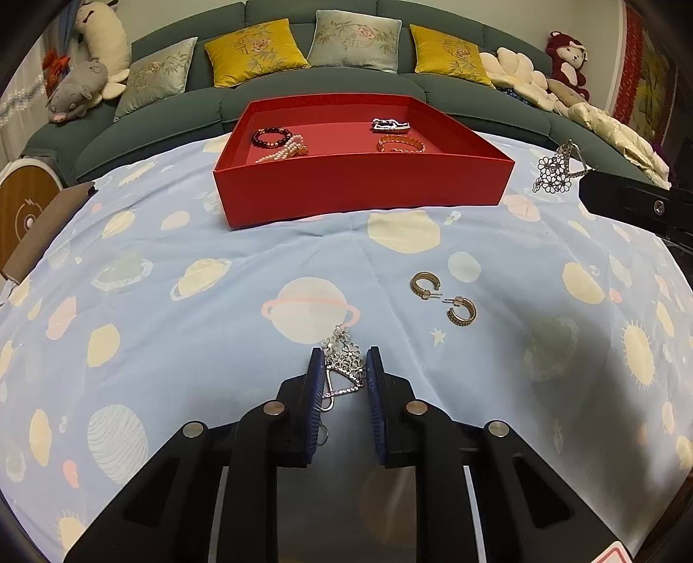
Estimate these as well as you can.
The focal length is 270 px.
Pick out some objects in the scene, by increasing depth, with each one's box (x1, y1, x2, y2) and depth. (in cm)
1. red box: [214, 94, 514, 227], 16.6 cm
2. white pearl bracelet: [256, 135, 308, 163], 25.3 cm

